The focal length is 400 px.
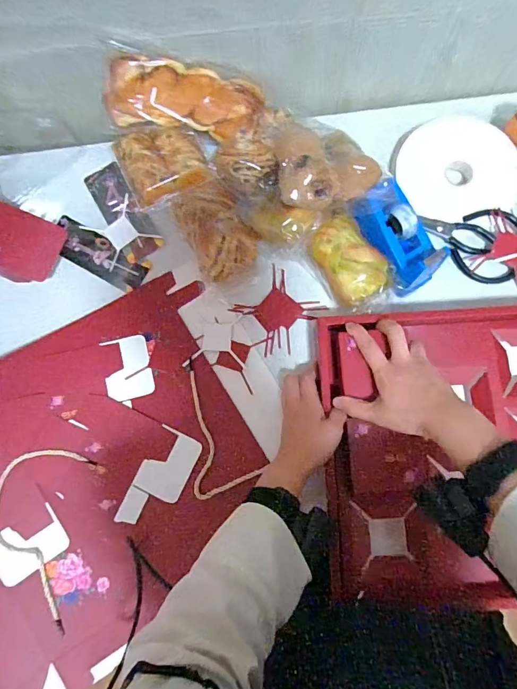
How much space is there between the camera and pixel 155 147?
1.906 ft

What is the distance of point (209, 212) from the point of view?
53.4 centimetres

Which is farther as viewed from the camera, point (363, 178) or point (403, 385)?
point (363, 178)

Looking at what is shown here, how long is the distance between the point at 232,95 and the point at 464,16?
0.295m

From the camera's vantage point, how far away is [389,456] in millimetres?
471

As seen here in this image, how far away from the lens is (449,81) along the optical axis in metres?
0.585

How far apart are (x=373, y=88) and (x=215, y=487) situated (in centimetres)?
59.5

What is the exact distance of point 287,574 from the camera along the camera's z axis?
1.204 ft

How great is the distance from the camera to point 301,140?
1.680 feet

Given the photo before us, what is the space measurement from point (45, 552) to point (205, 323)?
0.347 m

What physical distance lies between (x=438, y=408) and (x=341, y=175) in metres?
0.283

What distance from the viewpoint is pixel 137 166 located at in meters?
0.563

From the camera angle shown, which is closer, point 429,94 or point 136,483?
point 136,483

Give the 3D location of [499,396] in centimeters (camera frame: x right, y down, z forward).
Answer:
(29.9, 6.5, 50.3)

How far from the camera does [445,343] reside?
0.534 metres

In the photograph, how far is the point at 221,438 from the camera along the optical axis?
0.531 m

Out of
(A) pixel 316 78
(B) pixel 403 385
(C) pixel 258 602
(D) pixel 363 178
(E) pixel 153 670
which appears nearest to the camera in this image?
(E) pixel 153 670

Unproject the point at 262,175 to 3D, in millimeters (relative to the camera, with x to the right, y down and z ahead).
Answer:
(5, -222, 533)

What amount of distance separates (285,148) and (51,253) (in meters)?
0.358

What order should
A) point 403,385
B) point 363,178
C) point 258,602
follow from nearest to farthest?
point 258,602, point 403,385, point 363,178

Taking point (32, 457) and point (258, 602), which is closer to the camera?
point (258, 602)

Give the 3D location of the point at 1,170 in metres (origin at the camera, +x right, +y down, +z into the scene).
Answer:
(-0.395, -0.269, 0.624)

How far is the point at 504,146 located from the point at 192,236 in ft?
1.487
